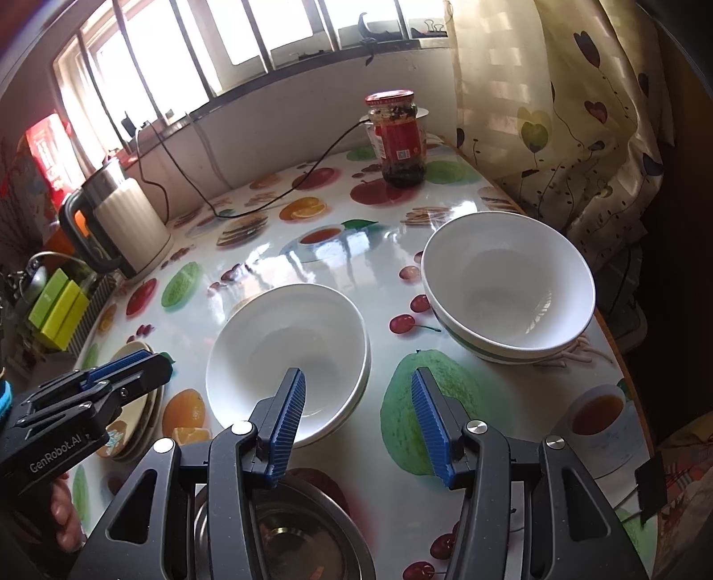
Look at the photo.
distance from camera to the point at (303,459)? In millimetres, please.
169 millimetres
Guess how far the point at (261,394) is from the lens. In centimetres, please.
17.5 centimetres
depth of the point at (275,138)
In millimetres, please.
494 millimetres
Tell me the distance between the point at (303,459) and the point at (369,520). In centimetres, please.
6.4 centimetres
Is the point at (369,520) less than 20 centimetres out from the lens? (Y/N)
Y
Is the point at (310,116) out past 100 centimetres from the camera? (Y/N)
N
